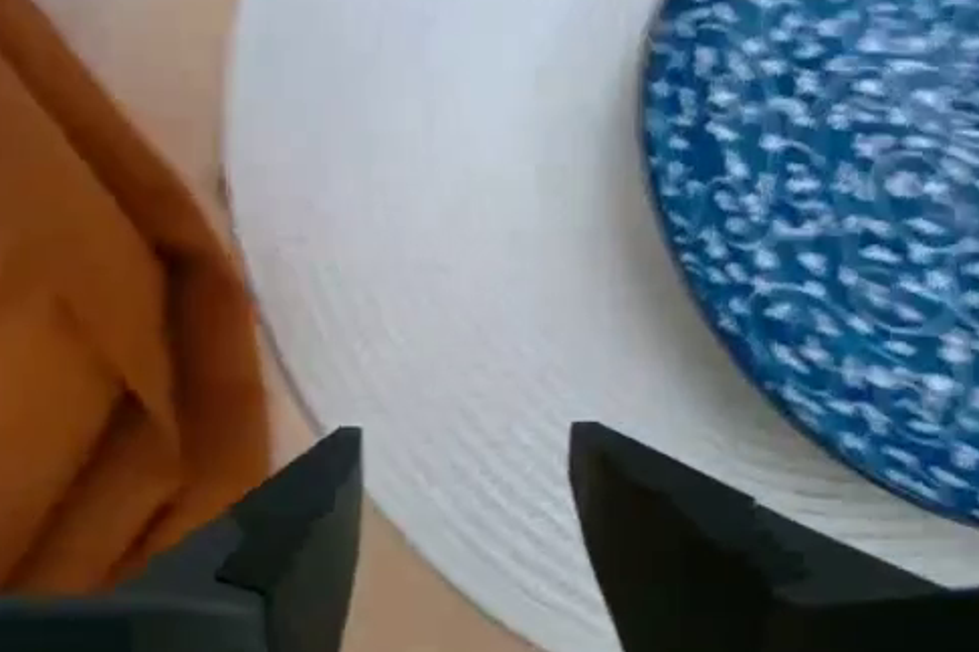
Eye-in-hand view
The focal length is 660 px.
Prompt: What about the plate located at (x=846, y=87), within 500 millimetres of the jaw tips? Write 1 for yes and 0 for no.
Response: 1

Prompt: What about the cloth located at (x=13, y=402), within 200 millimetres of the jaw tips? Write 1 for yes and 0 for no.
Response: 1

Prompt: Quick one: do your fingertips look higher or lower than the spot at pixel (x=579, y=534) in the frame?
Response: higher

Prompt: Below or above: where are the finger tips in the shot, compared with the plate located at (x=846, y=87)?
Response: below

